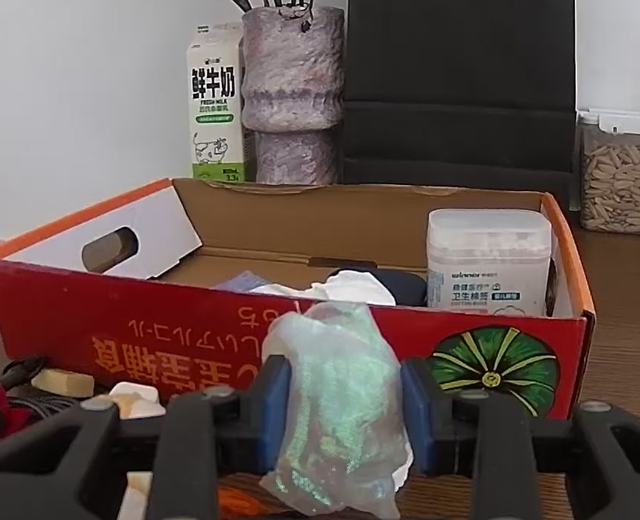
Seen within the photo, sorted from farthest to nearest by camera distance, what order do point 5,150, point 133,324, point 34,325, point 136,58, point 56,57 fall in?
point 5,150 → point 56,57 → point 136,58 → point 34,325 → point 133,324

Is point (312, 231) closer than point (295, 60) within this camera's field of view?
Yes

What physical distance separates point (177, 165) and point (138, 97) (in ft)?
0.445

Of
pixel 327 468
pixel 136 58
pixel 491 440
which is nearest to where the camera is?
pixel 491 440

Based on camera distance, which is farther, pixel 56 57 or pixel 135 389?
pixel 56 57

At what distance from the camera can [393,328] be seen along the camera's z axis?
8.63 inches

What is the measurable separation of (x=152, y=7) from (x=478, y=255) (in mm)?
738

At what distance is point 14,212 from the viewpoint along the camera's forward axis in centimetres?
107.3

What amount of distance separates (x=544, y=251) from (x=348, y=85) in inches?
15.27

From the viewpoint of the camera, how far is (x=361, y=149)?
0.611 meters

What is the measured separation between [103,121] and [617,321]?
2.790ft

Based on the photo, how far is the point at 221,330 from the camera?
0.246 m

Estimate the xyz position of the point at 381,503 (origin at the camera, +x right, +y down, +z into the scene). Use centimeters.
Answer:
(1.5, 6.1, 12.9)

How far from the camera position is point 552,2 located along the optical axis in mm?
476

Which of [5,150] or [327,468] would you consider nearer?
[327,468]

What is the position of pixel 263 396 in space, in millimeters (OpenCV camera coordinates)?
(-11, 26, 105)

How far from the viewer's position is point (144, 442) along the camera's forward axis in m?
0.088

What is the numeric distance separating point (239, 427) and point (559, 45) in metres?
0.524

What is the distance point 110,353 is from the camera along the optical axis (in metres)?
0.276

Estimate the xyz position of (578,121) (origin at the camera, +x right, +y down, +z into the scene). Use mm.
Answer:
(264, -140, 514)

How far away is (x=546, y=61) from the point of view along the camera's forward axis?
499 millimetres

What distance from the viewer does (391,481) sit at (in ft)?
0.426

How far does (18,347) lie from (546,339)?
0.957ft
